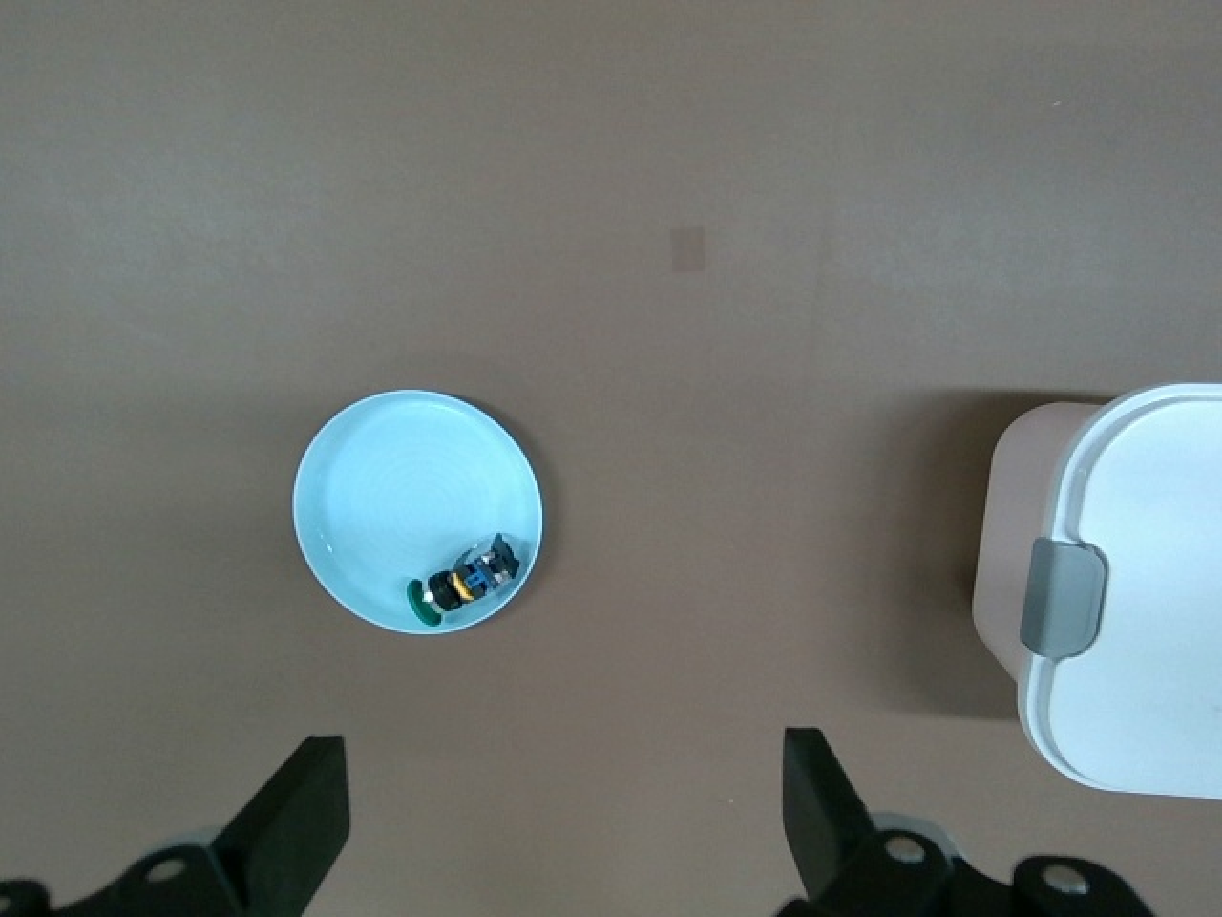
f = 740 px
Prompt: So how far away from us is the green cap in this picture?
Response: 0.525 m

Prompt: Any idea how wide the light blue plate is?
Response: 0.187 m

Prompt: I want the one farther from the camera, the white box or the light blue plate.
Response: The light blue plate

